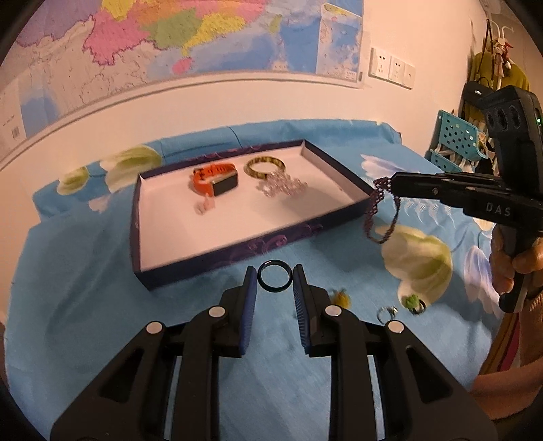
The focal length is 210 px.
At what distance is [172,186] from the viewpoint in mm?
286

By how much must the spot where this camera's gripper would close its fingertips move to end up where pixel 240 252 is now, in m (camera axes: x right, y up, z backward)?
(-0.030, 0.002, -0.063)

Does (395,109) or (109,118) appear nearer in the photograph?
(109,118)

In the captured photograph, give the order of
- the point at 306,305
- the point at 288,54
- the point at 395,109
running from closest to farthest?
the point at 306,305 → the point at 288,54 → the point at 395,109

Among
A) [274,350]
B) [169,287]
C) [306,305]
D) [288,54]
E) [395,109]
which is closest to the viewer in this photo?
[306,305]

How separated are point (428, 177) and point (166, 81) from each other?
0.392 meters

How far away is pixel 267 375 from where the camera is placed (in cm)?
12.5

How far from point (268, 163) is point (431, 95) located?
0.820 m

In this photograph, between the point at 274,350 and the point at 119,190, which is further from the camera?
the point at 119,190

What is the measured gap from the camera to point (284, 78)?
0.357 meters

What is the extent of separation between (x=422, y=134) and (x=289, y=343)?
3.199 ft

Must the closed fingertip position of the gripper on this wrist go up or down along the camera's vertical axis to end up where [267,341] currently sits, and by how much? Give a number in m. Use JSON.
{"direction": "down", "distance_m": 0.064}

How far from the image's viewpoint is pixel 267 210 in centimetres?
26.1

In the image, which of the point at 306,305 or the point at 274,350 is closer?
the point at 306,305

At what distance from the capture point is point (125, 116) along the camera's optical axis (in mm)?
267

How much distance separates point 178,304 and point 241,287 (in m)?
0.105

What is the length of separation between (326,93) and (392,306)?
1.498ft

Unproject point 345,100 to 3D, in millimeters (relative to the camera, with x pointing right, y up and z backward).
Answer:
(184, 301, -451)

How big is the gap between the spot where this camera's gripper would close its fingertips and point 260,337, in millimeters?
65

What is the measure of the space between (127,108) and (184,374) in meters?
0.395

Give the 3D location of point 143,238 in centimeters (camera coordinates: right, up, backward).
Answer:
(-14.9, -2.3, -20.7)

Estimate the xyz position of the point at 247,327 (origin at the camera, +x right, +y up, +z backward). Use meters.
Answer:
(-0.011, -0.045, -0.078)

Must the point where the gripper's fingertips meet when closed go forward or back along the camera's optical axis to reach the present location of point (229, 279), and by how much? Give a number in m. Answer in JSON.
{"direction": "forward", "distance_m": 0.058}

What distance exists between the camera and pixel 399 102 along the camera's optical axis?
1.727ft

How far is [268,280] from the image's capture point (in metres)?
0.187

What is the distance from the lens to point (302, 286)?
0.097 m

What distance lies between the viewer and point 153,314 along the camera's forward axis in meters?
0.151
